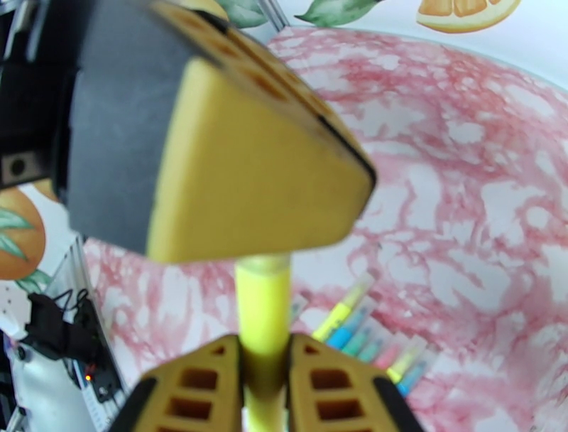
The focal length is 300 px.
Q1. camera to the spot at pixel column 302, row 41 distance pls
No need to be exact. Write numbers in words.
A1. fifty-four centimetres

Q2. camera to the spot at pixel column 463, row 167 distance pls
No need to be exact. Write numbers in words.
A2. twenty-six centimetres

Q3. camera to the spot at pixel column 160, row 354 distance pls
No need to be exact. Write numbers in words.
A3. thirty-two centimetres

Q4. camera to the spot at pixel column 379, row 303 distance pls
No need to be exact. Write numbers in words.
A4. twenty-four centimetres

Q5. camera to the spot at pixel column 173, row 301 distance pls
No need to be exact. Write numbers in words.
A5. thirty-six centimetres

Q6. camera to the spot at pixel column 492, row 300 distance pls
No need to be exact. Write numbers in words.
A6. nineteen centimetres

Q7. how far is it the spot at pixel column 379, row 303 to the spot at pixel column 444, row 400
No need to be exact. Write numbers in words.
A7. twelve centimetres

